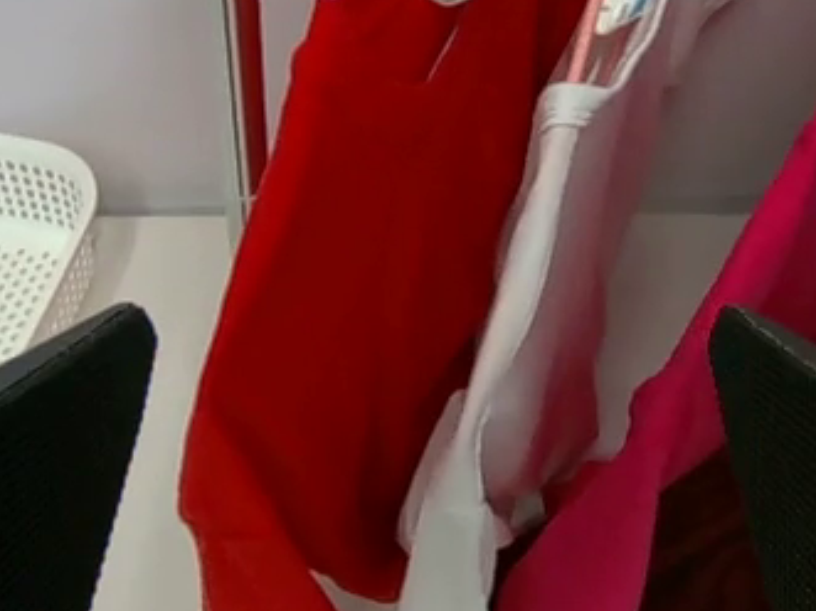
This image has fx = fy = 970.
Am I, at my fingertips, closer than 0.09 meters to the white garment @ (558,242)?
No.
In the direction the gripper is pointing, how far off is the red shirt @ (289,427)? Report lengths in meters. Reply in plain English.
The approach-axis offset between the TCP and the red shirt @ (289,427) is 0.075 meters.
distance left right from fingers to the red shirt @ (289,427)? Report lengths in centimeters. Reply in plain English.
The lateral offset of the red shirt @ (289,427) from the gripper fingertips is 5.3 centimeters to the left.
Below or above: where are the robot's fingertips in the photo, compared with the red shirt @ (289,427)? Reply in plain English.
In the photo, the robot's fingertips are above the red shirt @ (289,427).
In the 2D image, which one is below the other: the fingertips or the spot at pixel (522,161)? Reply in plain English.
The fingertips appear below the spot at pixel (522,161) in the 2D image.
